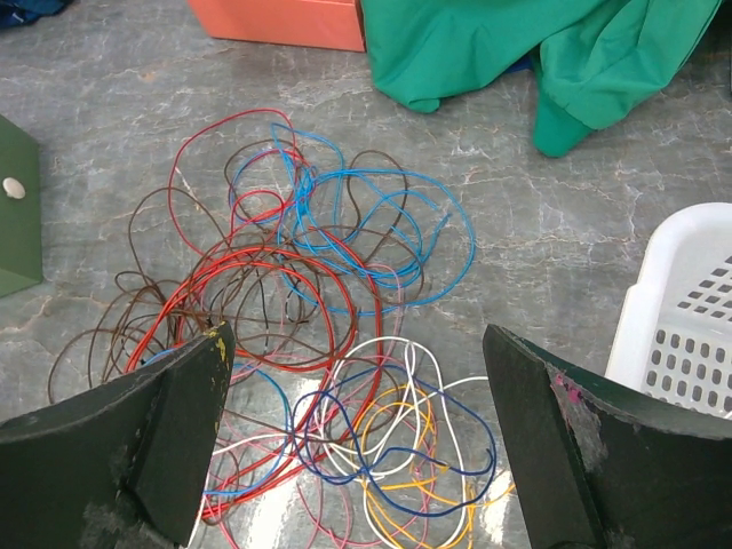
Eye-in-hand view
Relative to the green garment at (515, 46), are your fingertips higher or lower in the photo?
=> lower
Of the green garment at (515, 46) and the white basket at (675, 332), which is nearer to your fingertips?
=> white basket
